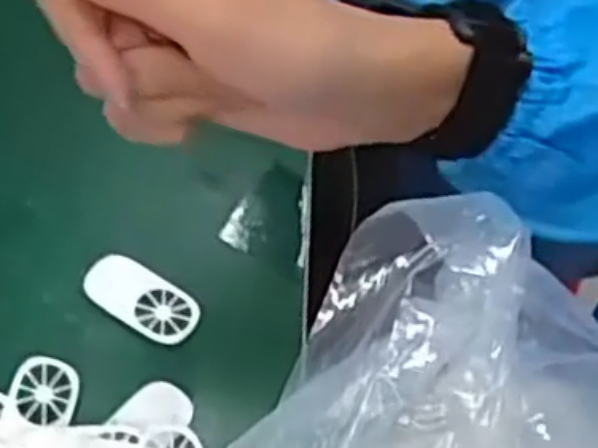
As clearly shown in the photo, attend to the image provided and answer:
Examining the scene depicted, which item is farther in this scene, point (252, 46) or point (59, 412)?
point (59, 412)

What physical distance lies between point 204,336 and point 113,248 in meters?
0.067

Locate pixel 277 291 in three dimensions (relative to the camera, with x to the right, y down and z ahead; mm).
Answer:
(-11, 34, 479)

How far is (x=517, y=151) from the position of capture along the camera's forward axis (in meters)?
0.406

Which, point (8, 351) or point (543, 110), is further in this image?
point (8, 351)

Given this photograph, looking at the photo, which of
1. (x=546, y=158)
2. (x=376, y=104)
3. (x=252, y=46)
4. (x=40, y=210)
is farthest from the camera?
(x=40, y=210)

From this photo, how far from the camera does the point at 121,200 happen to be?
49.3 centimetres

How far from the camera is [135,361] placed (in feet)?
1.465

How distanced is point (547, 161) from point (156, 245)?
0.196 m

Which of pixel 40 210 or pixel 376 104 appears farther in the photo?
pixel 40 210

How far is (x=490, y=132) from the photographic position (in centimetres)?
39.6

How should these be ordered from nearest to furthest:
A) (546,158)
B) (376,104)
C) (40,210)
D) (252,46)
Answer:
(252,46)
(376,104)
(546,158)
(40,210)

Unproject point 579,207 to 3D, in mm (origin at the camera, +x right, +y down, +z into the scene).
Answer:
(125, -7, 428)

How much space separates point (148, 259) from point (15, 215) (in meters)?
0.072

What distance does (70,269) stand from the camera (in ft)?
1.555

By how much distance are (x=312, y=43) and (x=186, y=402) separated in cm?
18.2

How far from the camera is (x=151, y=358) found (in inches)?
17.66

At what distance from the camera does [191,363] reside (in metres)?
0.448

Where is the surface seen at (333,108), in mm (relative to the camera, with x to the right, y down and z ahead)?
(13, -42, 360)

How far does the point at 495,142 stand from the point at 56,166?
230 mm

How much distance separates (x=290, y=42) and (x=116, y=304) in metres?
0.184

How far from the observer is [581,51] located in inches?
15.44

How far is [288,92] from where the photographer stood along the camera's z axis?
342mm
